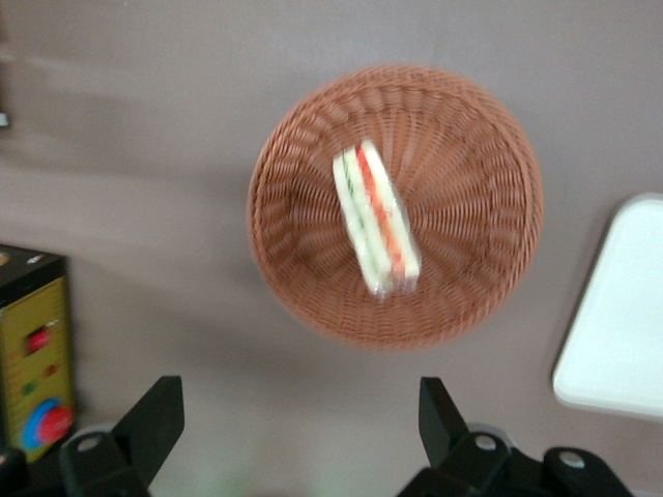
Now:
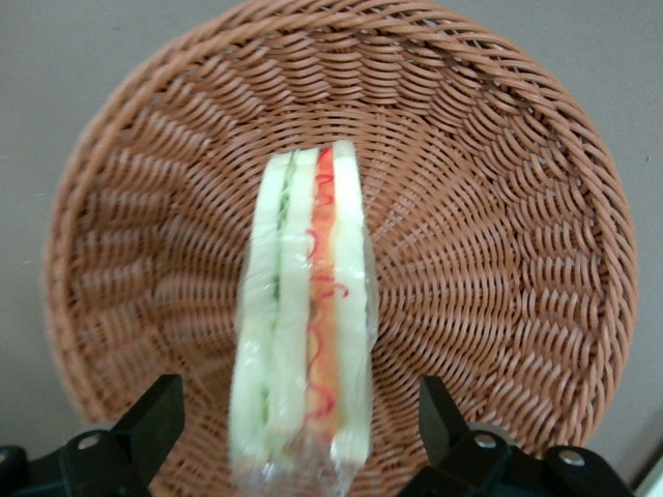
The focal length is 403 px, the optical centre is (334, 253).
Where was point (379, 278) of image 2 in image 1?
[407, 200]
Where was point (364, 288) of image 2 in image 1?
[398, 209]
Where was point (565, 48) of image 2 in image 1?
[466, 37]
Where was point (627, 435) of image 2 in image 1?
[578, 236]
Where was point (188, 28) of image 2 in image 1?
[264, 110]
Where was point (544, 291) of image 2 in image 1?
[495, 177]
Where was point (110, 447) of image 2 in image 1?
on the gripper
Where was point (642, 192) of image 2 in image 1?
[540, 98]
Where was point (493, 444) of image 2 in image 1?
on the gripper
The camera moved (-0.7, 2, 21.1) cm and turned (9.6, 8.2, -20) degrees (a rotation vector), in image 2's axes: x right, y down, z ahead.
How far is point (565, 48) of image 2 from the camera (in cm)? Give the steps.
Match in image 1: (466, 37)
Lens distortion: small
With the camera's turn undone = (466, 37) rotated by (-9.6, -8.2, 20) degrees = (447, 165)
Shift in x = 447 - 565 = -118 px
Pixels from centre = 447 - 334 = 113 px
Depth = (focal length * move right - pixels from centre * move ahead) / shift = (403 * (-0.7) - 113 * 21.1) / (-118) = (-282.1 - 2384.3) / (-118) = -2666.4 / (-118) = 22.6 cm
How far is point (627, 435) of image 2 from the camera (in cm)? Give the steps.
Match in image 1: (578, 236)
Lens distortion: small
With the camera's turn undone = (578, 236) rotated by (-9.6, -8.2, 20) degrees = (491, 373)
Shift in x = 491 - 627 = -136 px
Pixels from centre = 491 - 334 = 157 px
Depth = (focal length * move right - pixels from centre * move ahead) / shift = (403 * (-0.7) - 157 * 21.1) / (-136) = (-282.1 - 3312.7) / (-136) = -3594.8 / (-136) = 26.4 cm
